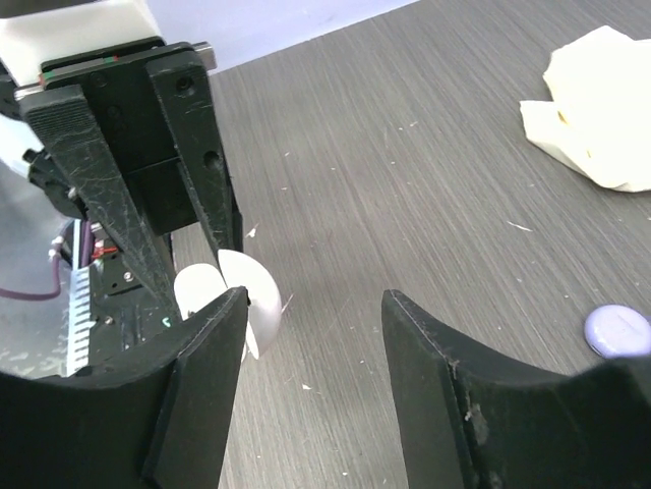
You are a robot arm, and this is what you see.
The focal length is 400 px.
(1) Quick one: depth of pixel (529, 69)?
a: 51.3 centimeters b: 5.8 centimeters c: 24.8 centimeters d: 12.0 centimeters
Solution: a
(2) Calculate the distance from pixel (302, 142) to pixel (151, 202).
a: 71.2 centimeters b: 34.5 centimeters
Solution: b
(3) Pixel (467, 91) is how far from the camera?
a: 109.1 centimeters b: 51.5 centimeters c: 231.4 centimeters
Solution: b
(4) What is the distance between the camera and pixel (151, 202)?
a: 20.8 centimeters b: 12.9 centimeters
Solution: a
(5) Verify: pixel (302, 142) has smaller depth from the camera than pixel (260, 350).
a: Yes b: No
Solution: b
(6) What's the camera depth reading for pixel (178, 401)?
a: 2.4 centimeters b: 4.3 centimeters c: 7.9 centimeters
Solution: c
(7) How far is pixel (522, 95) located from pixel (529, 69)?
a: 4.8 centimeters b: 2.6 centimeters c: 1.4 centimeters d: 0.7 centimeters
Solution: a
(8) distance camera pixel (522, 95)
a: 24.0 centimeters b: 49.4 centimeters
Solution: b
